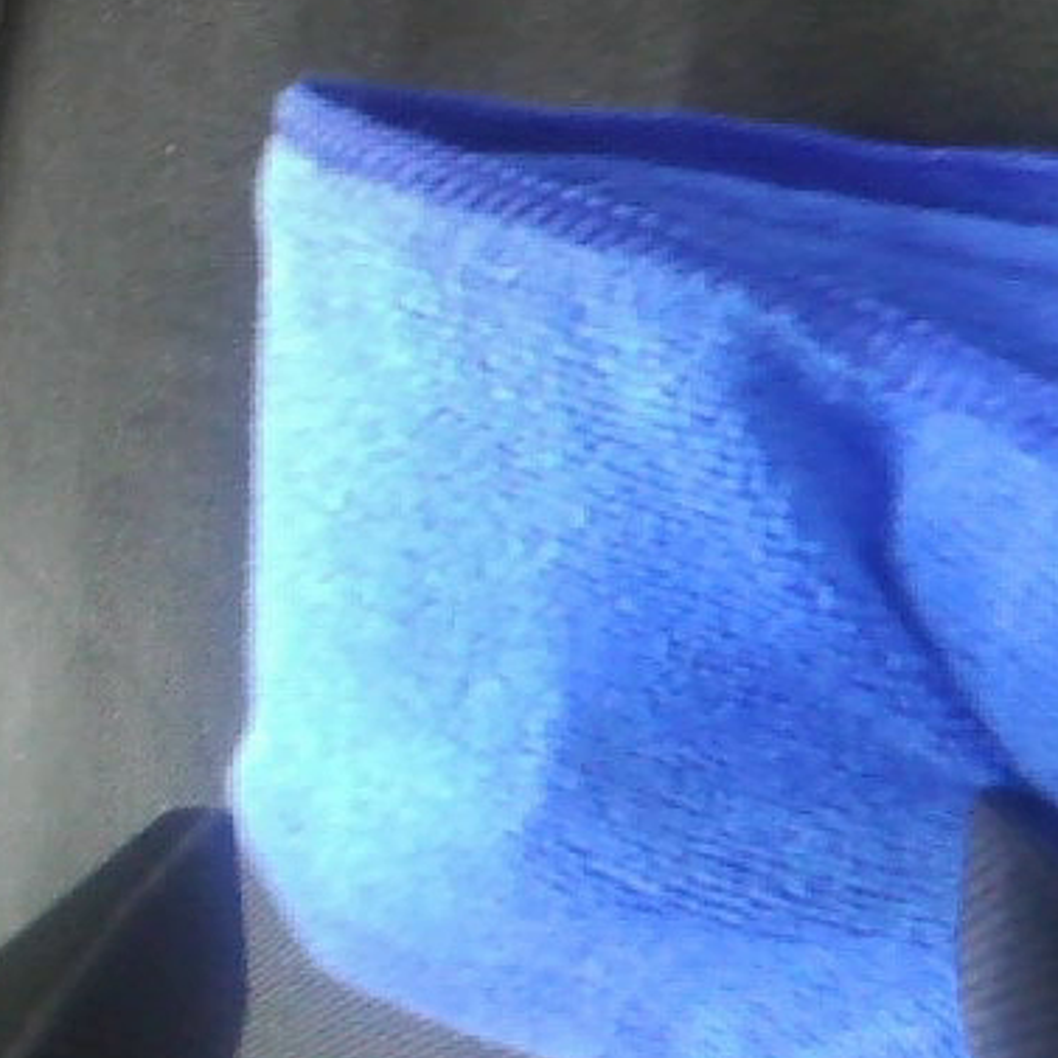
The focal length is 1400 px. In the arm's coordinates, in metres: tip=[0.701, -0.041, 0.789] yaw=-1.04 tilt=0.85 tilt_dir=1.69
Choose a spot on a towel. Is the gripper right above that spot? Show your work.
Towel: at (624, 613)
Going straight down, the gripper lands at: (713, 862)
Error right in the picture ~ -0.007 m
Error up in the picture ~ 0.023 m
Picture right, in the arm's axes = (cos(yaw), sin(yaw)) = (cos(-1.04), sin(-1.04)) = (0.506, -0.862)
Picture up, in the arm's axes = (-sin(yaw), cos(yaw)) = (0.862, 0.506)
Move = error right * picture right + error up * picture up = -0.007 * (0.506, -0.862) + 0.023 * (0.862, 0.506) = (0.016, 0.018) m
Target = tip + move = (0.701, -0.041) + (0.016, 0.018) = (0.717, -0.023) m
Length of the move = sqrt(0.016**2 + 0.018**2) = 0.024 m
Lined up (within 0.02 m)? 0.024 >= 0.02, so no
